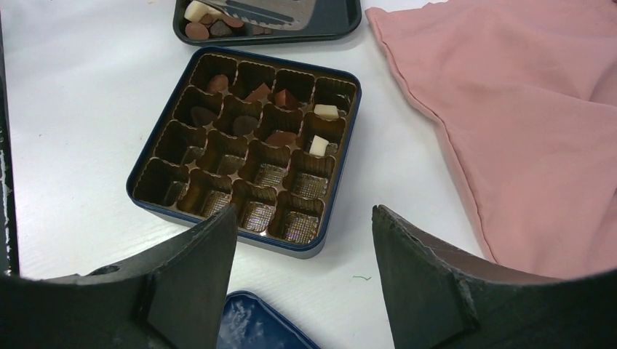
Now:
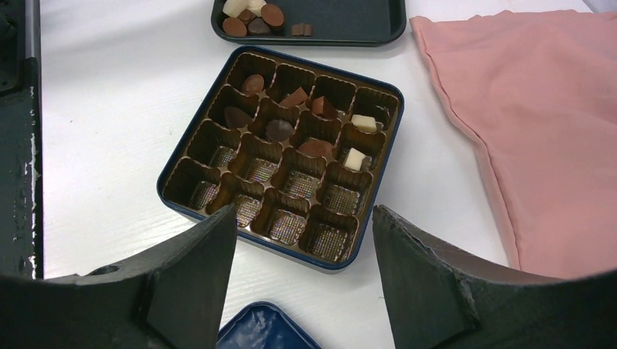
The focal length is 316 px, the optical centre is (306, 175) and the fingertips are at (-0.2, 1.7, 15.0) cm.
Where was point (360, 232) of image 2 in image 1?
[326, 212]
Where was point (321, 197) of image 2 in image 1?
[289, 185]
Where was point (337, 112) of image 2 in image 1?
[301, 104]
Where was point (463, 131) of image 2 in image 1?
[422, 111]
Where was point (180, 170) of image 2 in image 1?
[150, 171]
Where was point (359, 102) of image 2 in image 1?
[320, 93]
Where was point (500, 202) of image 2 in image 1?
[460, 176]
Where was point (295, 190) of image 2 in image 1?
[265, 182]
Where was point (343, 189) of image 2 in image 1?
[311, 177]
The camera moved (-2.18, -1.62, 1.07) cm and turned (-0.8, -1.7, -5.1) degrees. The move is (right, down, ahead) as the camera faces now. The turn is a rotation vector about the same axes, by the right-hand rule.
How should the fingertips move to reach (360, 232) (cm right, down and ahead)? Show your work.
In image 1: (326, 212)
Lens distortion: small
Corrected for the turn = (326, 212) rotated by (0.8, 1.7, 5.1) degrees = (332, 210)
Parallax in x = 332 - 360 = -28 px
Pixels from centre = 332 - 306 = 26 px
Depth = (focal length · move right - pixels from centre · move ahead) / parallax = (316 · (-2.18) - 26 · 1.07) / (-28) = (-688.88 - 27.82) / (-28) = -716.7 / (-28) = 25.6 cm
Right of the camera = (x - centre x) · depth / focal length = (360 - 306) · 25.6 / 316 = 4.4 cm
Down from the camera = (y - centre y) · depth / focal length = (232 - 175) · 25.6 / 316 = 4.6 cm
From the fingertips = (right, down, depth) - fingertips = (4.4, 4.6, 25.6) - (-0.2, 1.7, 15.0) = (4.6, 2.9, 10.6) cm
Between the fingers? no
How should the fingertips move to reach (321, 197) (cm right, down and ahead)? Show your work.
In image 1: (289, 185)
Lens distortion: small
Corrected for the turn = (289, 185) rotated by (0.8, 1.7, 5.1) degrees = (298, 179)
Parallax in x = 298 - 321 = -23 px
Pixels from centre = 298 - 306 = -8 px
Depth = (focal length · move right - pixels from centre · move ahead) / parallax = (316 · (-2.18) - (-8) · 1.07) / (-23) = (-688.88 - (-8.56)) / (-23) = -680.32 / (-23) = 29.6 cm
Right of the camera = (x - centre x) · depth / focal length = (321 - 306) · 29.6 / 316 = 1.4 cm
Down from the camera = (y - centre y) · depth / focal length = (197 - 175) · 29.6 / 316 = 2.1 cm
From the fingertips = (right, down, depth) - fingertips = (1.4, 2.1, 29.6) - (-0.2, 1.7, 15.0) = (1.6, 0.4, 14.6) cm
Between the fingers? no
